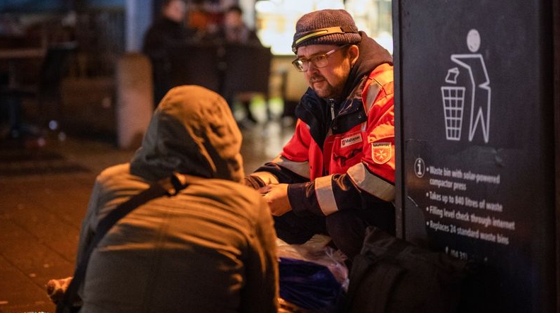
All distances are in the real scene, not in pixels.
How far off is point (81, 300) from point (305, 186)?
52.5 inches

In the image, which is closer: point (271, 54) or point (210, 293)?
point (210, 293)

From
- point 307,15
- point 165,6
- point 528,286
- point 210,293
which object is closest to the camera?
point 210,293

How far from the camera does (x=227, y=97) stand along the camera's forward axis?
39.6ft

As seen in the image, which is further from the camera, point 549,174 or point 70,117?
point 70,117

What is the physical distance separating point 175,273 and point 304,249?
1.61m

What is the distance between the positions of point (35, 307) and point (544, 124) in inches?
107

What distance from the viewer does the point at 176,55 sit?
452 inches

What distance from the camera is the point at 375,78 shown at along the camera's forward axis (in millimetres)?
4011

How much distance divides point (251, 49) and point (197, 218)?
957cm

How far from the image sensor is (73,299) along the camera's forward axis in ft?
9.17

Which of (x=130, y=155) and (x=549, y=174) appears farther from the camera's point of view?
(x=130, y=155)

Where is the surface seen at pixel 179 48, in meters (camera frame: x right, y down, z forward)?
(-1.29, -1.39, 11.41)

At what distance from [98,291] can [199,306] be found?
30 centimetres

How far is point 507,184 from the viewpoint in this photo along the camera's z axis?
3.12 metres

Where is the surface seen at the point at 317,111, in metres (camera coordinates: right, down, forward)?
(0.18, -0.22, 4.32)

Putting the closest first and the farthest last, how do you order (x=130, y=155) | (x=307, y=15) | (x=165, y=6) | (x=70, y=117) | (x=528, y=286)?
(x=528, y=286) < (x=307, y=15) < (x=130, y=155) < (x=165, y=6) < (x=70, y=117)

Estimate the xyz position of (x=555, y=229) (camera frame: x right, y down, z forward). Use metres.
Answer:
(0.93, 0.25, 3.00)

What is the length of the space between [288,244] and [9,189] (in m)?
4.35

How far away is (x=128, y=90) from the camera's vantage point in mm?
10454

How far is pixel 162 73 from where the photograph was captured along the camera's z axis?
1166 cm

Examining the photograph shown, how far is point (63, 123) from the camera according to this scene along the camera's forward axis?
13284 mm

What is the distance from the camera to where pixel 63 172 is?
8.78 metres
